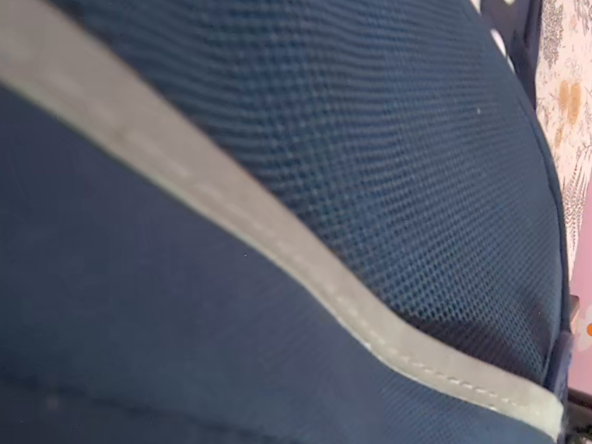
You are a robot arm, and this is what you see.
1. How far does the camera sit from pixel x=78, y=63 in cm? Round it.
approx. 6 cm
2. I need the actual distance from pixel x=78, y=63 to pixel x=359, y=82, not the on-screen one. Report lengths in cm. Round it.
approx. 4 cm
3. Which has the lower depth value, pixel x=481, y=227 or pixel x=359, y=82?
pixel x=359, y=82
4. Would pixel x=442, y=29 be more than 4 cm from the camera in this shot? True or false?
true
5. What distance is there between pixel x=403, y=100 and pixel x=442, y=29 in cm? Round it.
approx. 2 cm
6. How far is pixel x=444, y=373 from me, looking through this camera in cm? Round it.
approx. 9 cm
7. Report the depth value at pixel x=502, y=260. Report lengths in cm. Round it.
approx. 12 cm
